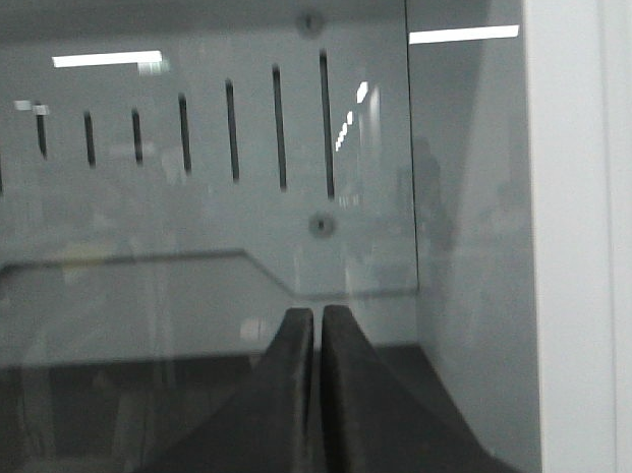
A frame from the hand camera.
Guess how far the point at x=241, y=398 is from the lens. That's 3 inches.
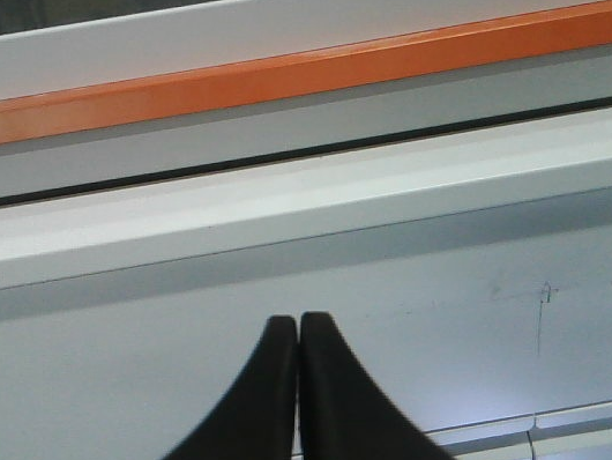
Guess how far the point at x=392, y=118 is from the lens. That's 15 inches.
